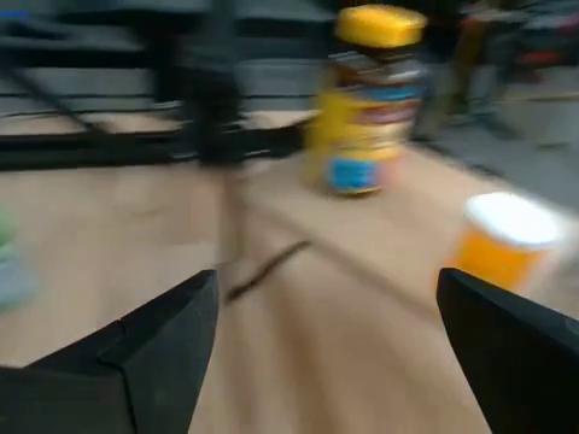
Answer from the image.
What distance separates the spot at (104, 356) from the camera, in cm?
The spot at (104, 356) sits 6 cm from the camera.
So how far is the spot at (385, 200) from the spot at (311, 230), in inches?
Straight-line distance, the spot at (385, 200) to the spot at (311, 230): 3 in.
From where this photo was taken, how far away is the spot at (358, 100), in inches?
Along the camera's viewing axis, the spot at (358, 100) is 11 in out.
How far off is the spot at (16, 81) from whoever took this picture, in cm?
The depth of the spot at (16, 81) is 50 cm.
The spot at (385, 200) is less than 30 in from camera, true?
Yes
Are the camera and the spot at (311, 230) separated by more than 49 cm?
No
